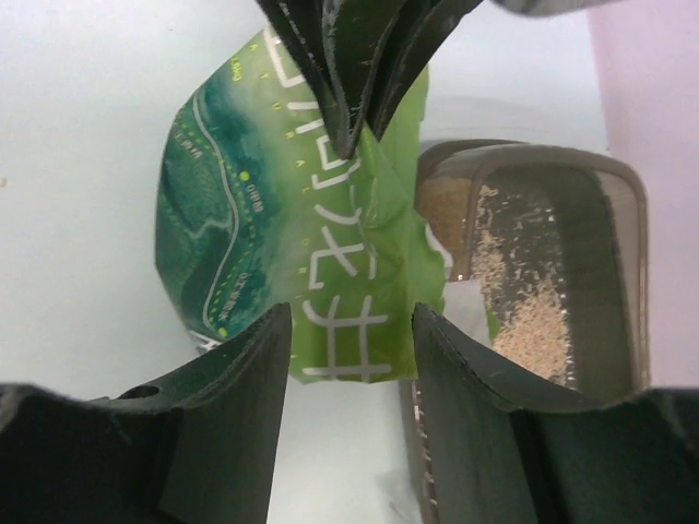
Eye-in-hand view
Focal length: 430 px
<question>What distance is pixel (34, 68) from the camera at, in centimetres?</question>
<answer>29.8 cm</answer>
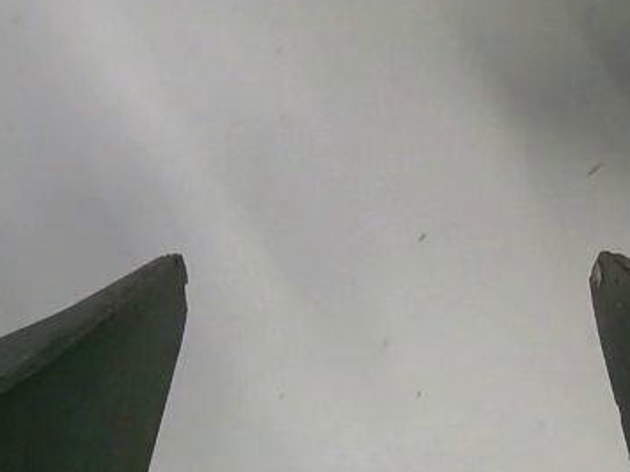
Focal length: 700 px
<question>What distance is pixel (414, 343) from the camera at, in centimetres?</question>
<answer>31.2 cm</answer>
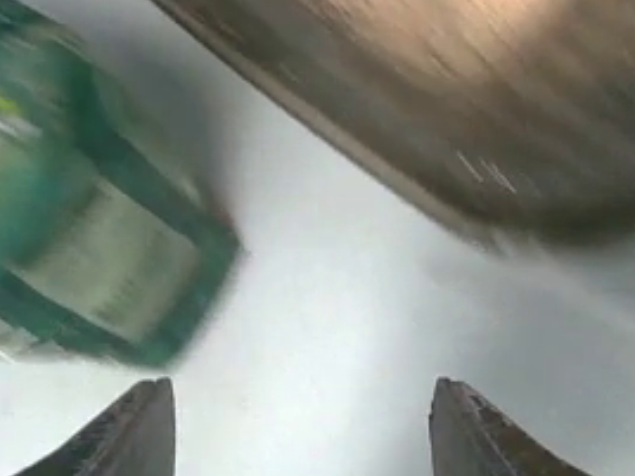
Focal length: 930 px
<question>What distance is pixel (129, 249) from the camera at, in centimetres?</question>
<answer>32.4 cm</answer>
